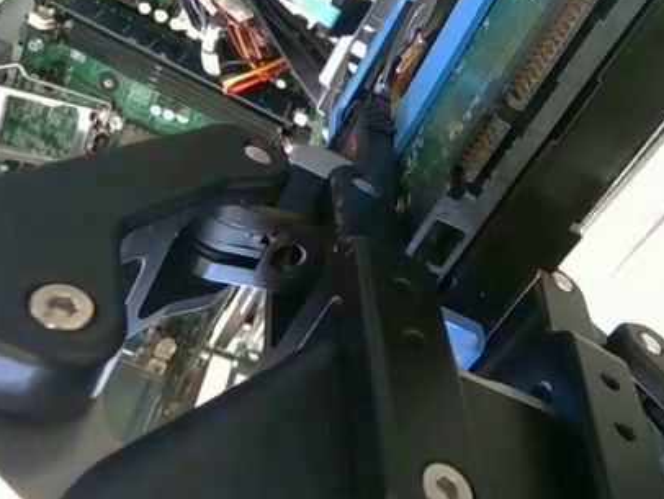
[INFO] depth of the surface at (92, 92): 0.38 m
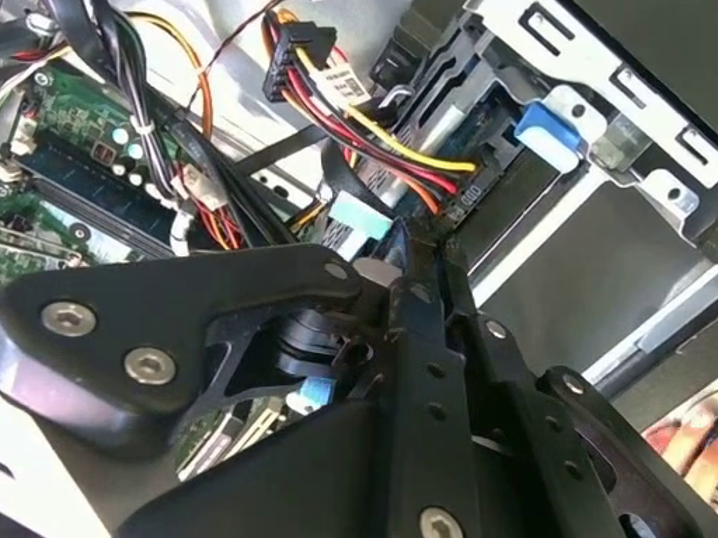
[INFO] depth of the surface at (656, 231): 0.19 m
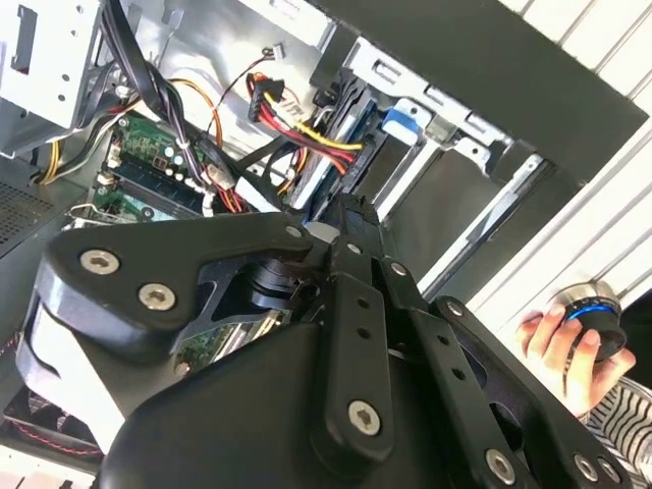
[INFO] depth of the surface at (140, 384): 0.07 m
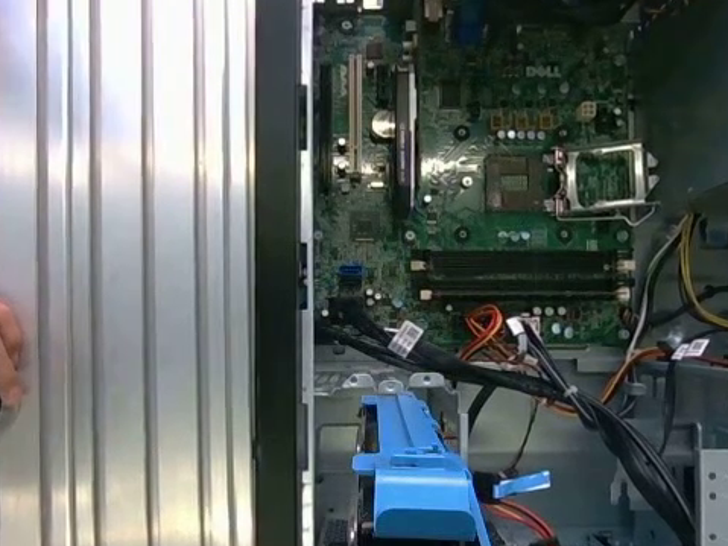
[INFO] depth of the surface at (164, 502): 0.44 m
